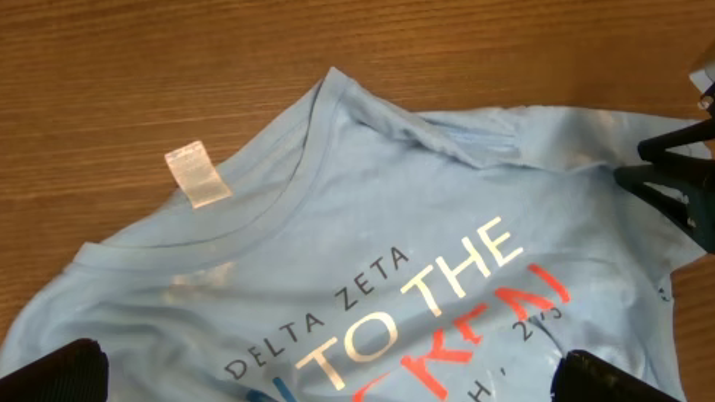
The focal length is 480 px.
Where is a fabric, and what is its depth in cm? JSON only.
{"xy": [337, 316], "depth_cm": 31.9}
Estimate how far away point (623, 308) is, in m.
0.355
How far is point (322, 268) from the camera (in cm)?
32.3
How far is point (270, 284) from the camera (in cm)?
31.5
